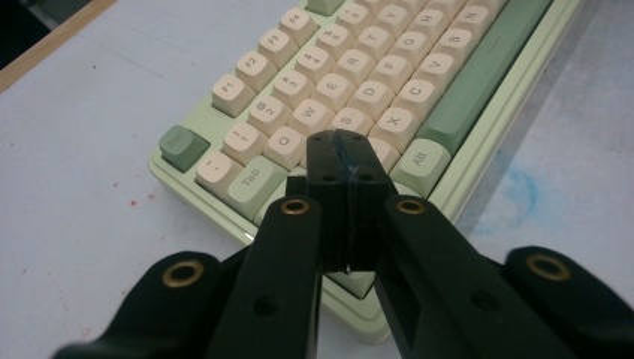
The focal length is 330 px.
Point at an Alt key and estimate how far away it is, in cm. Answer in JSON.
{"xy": [420, 159], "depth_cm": 13.2}
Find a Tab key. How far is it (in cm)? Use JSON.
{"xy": [250, 180], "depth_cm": 14.3}
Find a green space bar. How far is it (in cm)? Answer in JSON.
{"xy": [479, 83], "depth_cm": 14.5}
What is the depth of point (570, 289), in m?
0.057
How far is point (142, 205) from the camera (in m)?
0.192
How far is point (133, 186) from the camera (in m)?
0.202
